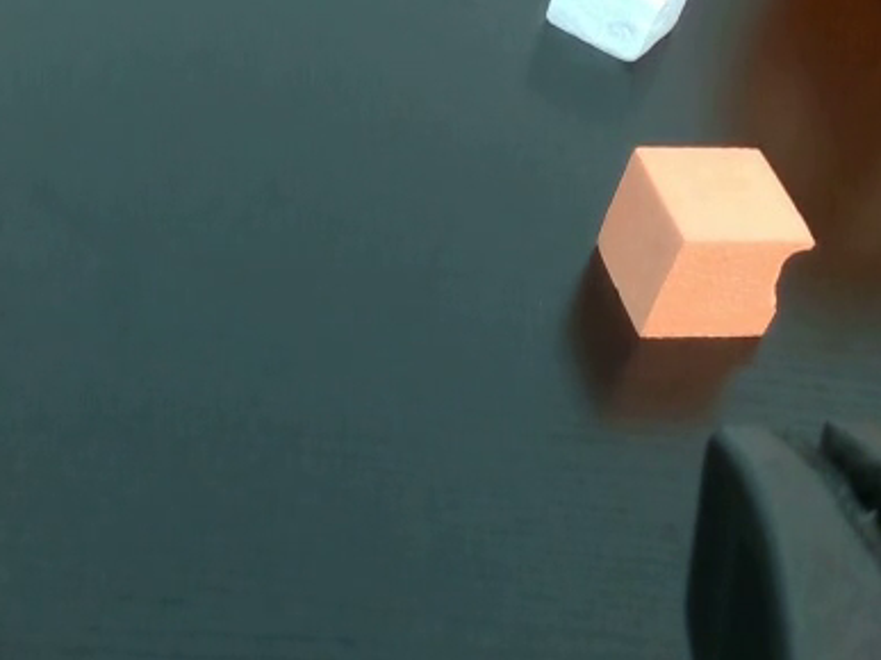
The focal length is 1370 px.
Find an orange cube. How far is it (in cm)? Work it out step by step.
Pixel: (702, 240)
Endpoints: (597, 243), (813, 243)
Span in pixels = 813 - 597 = 216 px
Actual span ≈ 6.0 cm
Depth = focal length · actual span / span in pixels = 1370 · 6.0 / 216 = 38.1 cm
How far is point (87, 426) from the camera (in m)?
0.326
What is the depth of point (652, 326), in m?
0.375
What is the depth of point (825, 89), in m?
0.485
